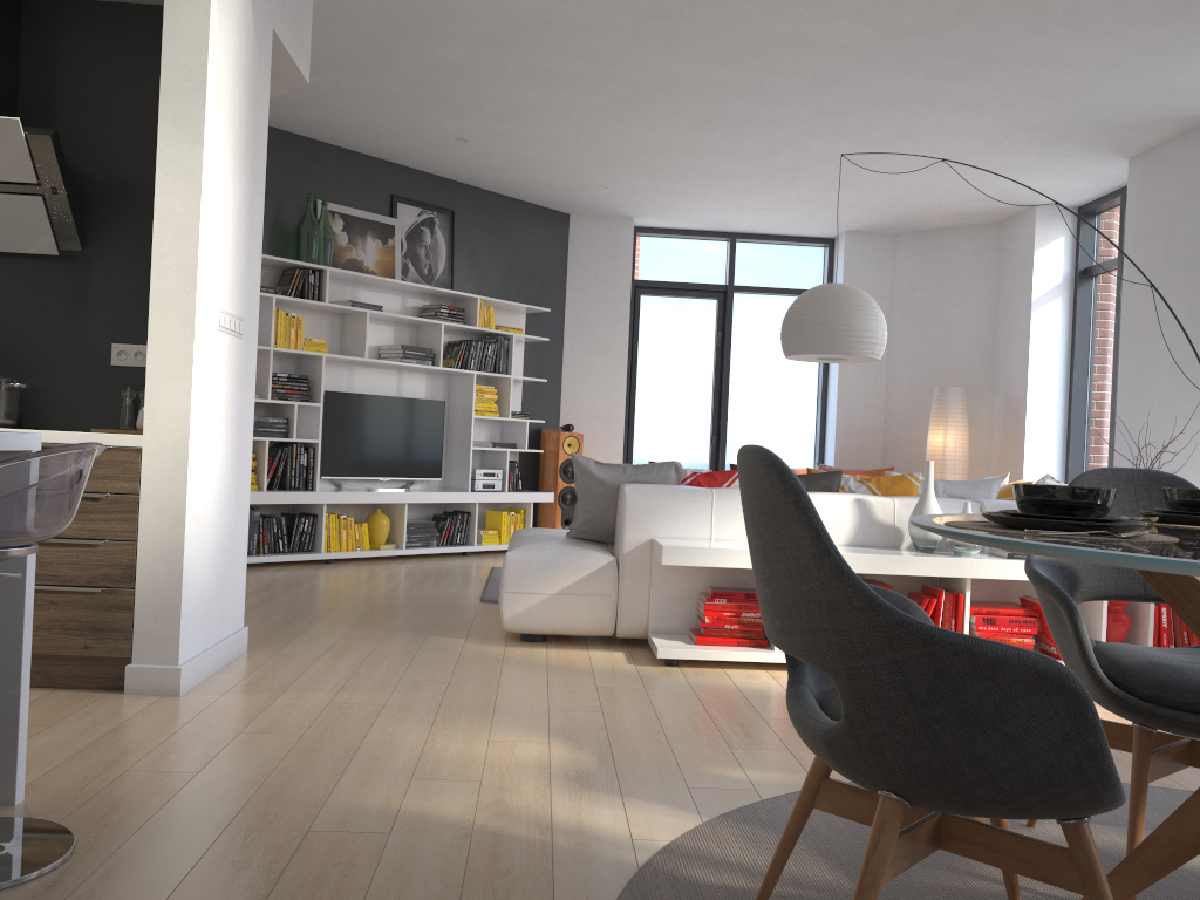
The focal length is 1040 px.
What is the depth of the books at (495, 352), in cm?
858.1
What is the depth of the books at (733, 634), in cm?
446.5
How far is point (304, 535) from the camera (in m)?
7.14
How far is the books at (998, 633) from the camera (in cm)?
447.6
